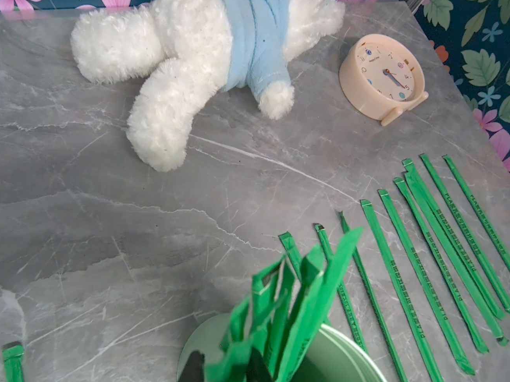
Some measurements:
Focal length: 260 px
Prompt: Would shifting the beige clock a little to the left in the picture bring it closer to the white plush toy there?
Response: yes

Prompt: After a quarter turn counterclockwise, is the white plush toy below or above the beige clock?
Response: below

